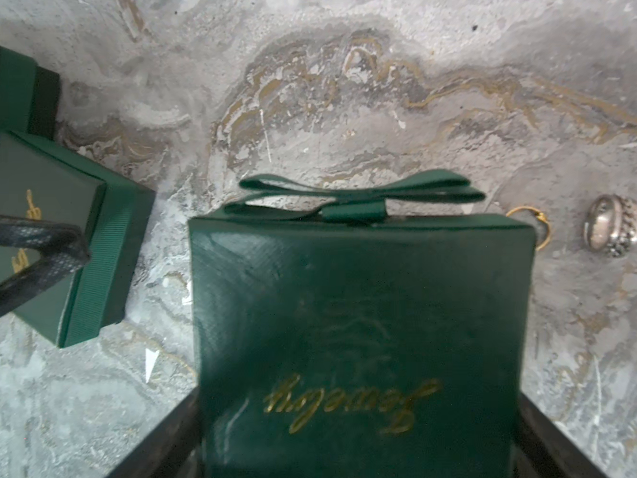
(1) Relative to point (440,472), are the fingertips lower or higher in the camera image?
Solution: The fingertips are higher in the camera image.
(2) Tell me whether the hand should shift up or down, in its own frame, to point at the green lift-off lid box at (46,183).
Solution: It's up.
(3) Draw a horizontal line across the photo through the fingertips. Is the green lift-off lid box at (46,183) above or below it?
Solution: The green lift-off lid box at (46,183) appears above the fingertips in the photo.
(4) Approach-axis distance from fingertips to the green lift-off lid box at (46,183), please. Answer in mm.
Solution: Around 93 mm forward.
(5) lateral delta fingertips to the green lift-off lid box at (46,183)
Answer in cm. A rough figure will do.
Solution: That's 16 cm to the left.
